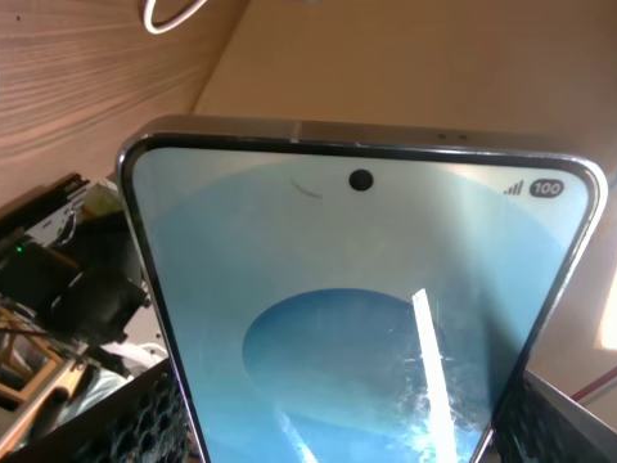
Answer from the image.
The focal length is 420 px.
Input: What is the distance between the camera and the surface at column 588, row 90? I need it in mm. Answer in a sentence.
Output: The surface at column 588, row 90 is at a depth of 751 mm.
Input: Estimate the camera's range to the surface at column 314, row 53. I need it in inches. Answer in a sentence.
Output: The surface at column 314, row 53 is at a depth of 31.6 in.
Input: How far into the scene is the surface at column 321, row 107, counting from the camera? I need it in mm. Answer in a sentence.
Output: The z-distance from the camera to the surface at column 321, row 107 is 852 mm.
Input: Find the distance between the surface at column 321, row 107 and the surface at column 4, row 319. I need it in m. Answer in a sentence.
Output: Taking depth into account, the surface at column 321, row 107 and the surface at column 4, row 319 are 0.623 m apart.
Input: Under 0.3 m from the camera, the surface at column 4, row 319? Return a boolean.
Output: false
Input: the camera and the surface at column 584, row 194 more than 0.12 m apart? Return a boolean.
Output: false
